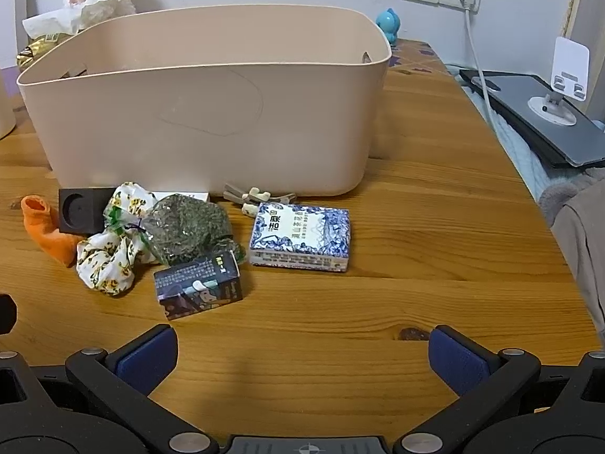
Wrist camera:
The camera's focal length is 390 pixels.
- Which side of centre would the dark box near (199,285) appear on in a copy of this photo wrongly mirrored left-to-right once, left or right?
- Right
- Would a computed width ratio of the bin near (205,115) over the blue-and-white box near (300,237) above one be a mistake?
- No
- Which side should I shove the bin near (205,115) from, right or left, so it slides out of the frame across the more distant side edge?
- Left
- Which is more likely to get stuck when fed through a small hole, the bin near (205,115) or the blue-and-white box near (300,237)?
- The bin
